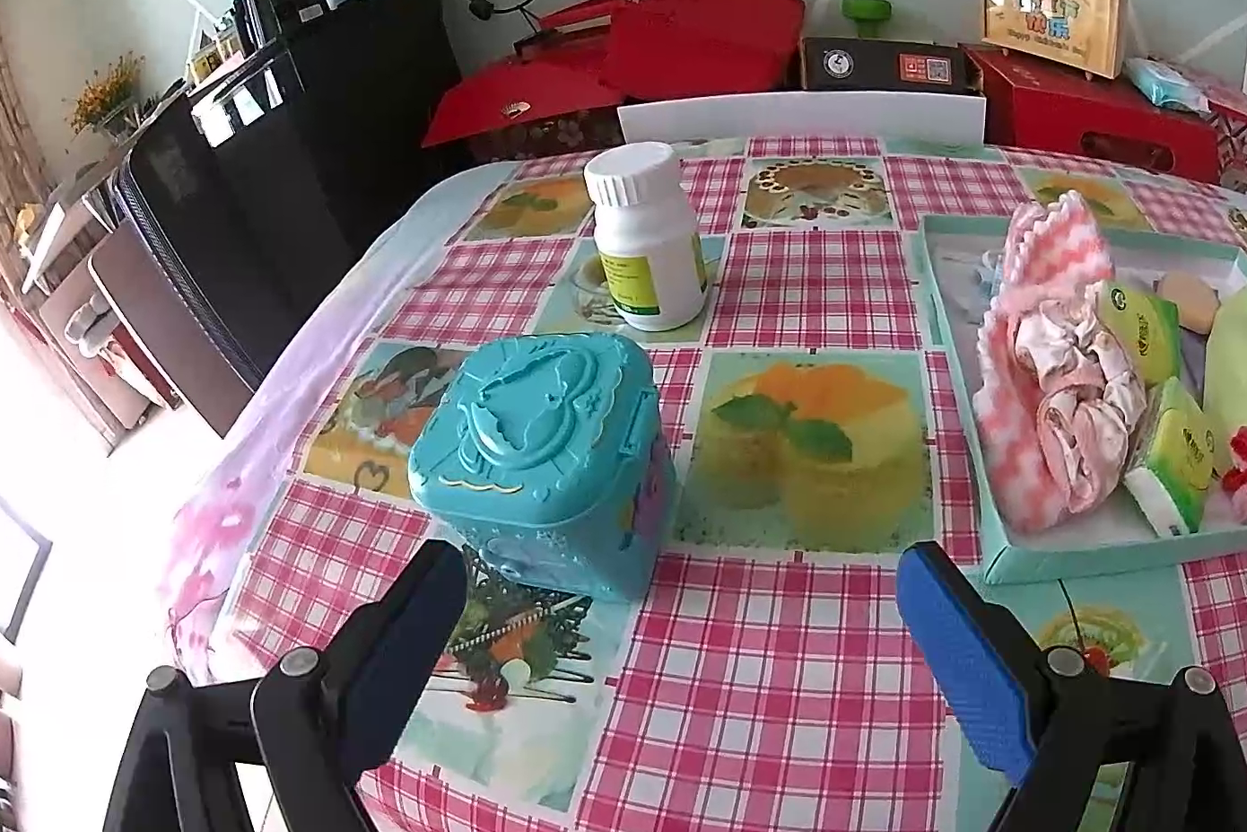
Tell me: the black cabinet or the teal tin box, which is nearer the camera?
A. the teal tin box B. the black cabinet

A

How much jaw opening does the white pill bottle require?
A. 5.7 centimeters B. 3.9 centimeters

A

Tell me the distance between the camera and the shallow teal tray.
A. 16.6 centimeters B. 10.8 centimeters

A

